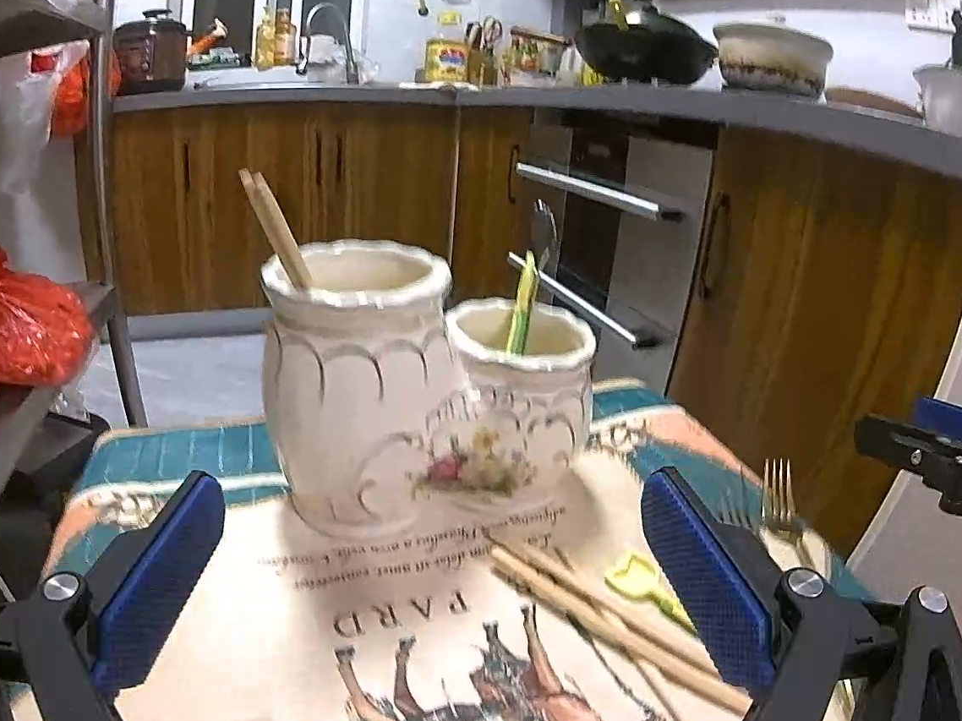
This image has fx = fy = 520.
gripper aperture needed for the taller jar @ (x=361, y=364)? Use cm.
8.9cm
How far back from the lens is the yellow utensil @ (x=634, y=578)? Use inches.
8.8in
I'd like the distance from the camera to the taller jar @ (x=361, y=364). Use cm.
20.6cm
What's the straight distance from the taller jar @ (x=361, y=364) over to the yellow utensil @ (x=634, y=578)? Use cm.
17.0cm
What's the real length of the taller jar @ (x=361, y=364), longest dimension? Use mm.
151mm
